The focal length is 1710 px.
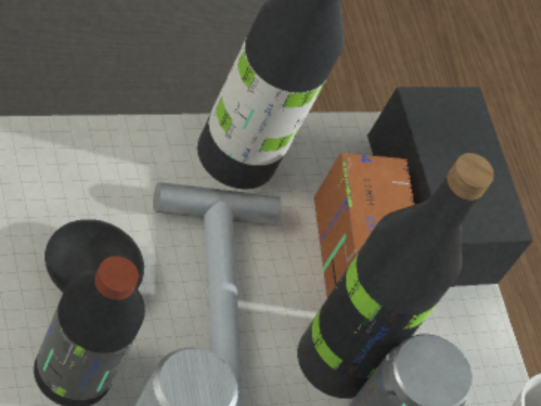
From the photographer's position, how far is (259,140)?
1.488 m

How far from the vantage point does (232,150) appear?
150.9cm

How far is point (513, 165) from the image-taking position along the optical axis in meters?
2.656

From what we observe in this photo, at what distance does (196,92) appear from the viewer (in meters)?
2.017

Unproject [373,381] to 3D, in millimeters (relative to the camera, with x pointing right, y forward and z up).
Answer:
(84, 1382, -145)

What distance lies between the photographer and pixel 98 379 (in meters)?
1.346

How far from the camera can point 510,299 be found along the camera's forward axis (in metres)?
2.511

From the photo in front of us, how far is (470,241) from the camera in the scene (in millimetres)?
1495

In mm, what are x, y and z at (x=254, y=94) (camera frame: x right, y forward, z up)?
(-13, 1446, 91)

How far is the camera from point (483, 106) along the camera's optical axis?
1.587 m

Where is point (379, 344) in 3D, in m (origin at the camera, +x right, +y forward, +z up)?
(0.089, 1.383, -0.115)

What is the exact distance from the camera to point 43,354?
1.356 m
